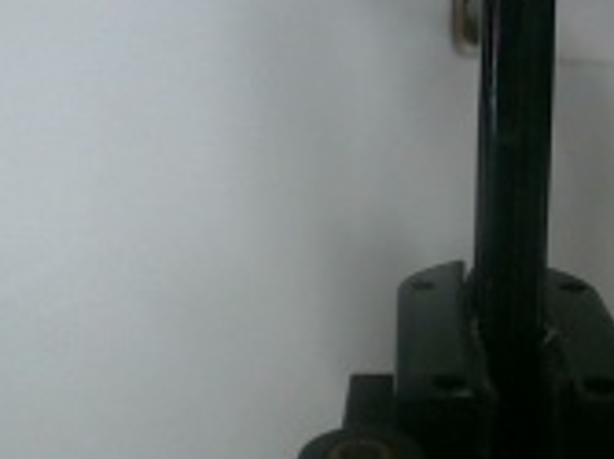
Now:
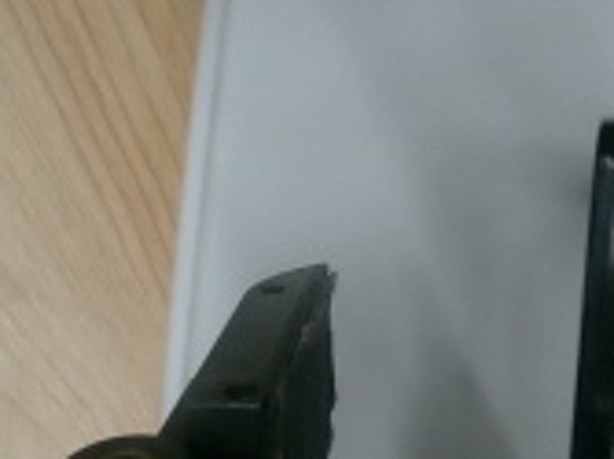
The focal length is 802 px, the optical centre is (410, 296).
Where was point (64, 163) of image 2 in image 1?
out of view
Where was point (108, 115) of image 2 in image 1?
out of view
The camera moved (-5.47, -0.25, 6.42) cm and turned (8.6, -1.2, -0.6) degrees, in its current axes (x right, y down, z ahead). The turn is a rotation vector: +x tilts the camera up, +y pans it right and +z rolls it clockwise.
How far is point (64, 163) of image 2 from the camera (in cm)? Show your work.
Match in image 1: out of view, so can't triangulate
Depth ~ 17.6 cm
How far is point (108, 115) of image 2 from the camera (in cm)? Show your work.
Match in image 1: out of view, so can't triangulate
Depth ~ 17.8 cm
